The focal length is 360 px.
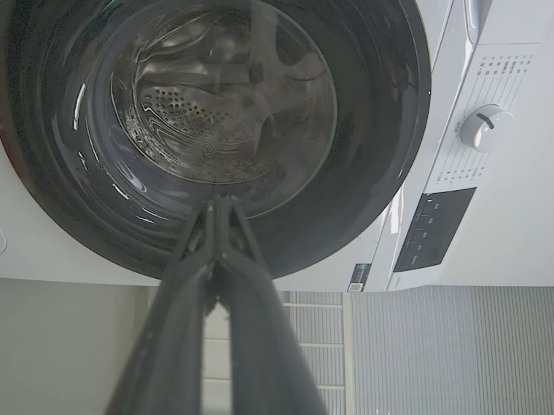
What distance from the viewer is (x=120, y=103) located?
0.459 meters

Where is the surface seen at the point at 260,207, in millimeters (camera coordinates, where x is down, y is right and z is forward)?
(0, -25, 523)

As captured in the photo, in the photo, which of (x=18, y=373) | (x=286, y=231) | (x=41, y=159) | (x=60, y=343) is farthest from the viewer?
(x=60, y=343)

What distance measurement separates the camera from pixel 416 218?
562 millimetres

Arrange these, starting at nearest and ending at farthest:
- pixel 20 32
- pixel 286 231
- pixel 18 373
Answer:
pixel 20 32 → pixel 286 231 → pixel 18 373

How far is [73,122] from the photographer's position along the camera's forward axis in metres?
0.403

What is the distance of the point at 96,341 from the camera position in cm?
121.3

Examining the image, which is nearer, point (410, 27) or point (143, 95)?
point (410, 27)

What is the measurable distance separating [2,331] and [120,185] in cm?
54.7

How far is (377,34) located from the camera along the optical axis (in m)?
0.365

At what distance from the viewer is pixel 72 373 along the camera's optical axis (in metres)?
1.042

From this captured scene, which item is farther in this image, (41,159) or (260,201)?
(260,201)

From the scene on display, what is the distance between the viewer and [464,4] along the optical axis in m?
0.388

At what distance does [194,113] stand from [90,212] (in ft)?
0.651

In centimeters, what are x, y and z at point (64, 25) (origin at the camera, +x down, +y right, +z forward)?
(-19.0, -21.9, 32.9)

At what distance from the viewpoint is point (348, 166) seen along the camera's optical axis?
461 millimetres

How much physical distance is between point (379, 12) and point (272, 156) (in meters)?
0.220

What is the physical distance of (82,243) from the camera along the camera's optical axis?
0.475m

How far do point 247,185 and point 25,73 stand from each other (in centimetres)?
31.5

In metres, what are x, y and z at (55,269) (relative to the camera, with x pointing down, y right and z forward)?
(0.104, -0.368, 0.552)

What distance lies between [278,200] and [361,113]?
0.166 metres

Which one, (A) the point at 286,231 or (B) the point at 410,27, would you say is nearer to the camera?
(B) the point at 410,27

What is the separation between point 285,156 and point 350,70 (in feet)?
0.478
